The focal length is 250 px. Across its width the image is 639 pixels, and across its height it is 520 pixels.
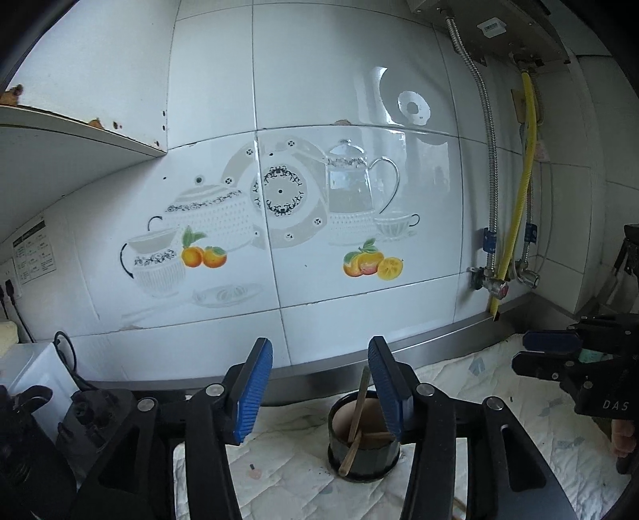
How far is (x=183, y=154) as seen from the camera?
25.6 centimetres

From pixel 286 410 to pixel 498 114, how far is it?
0.71 meters

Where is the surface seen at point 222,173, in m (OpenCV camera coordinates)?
(-0.125, -0.134, 0.277)

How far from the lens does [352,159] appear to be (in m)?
0.31

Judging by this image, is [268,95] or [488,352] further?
[488,352]

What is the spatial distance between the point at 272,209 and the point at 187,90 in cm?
21.9

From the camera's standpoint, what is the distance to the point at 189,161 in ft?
0.85

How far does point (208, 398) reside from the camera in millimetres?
71

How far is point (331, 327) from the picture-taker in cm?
38.6

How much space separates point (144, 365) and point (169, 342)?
0.09 metres

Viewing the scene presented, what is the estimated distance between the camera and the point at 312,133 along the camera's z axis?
28.5 centimetres

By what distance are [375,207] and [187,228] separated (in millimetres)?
264

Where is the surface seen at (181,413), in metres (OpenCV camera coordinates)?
(-0.047, 0.046, 0.065)

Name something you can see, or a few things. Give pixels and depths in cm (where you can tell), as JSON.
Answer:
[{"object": "steel counter ledge", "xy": [439, 344], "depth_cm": 42.0}, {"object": "tiled wall", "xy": [319, 199], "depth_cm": 31.7}, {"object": "white quilted cloth", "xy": [286, 472], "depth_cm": 29.3}, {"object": "yellow hose", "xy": [520, 199], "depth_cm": 32.7}, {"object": "shelf", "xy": [80, 132]}, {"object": "dark round utensil holder", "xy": [362, 447], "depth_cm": 23.9}]

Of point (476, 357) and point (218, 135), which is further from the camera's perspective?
point (476, 357)

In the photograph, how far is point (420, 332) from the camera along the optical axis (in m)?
0.44

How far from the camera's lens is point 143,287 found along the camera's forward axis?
29.7 centimetres

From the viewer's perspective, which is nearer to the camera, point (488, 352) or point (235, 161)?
point (235, 161)
